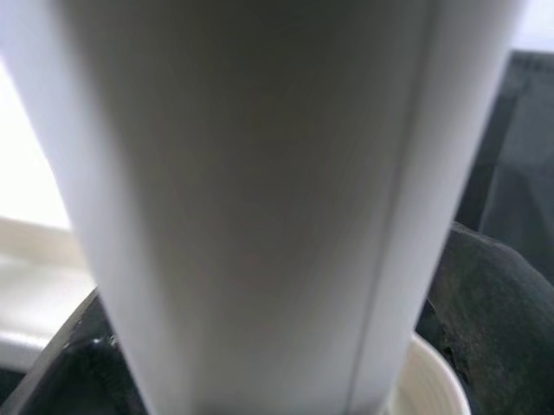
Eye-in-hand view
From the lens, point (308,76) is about 0.043 m away.
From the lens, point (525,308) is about 0.057 m away.
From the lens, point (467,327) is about 0.065 m away.
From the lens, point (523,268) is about 0.062 m away.
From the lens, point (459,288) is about 0.066 m away.
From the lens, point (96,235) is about 0.061 m away.
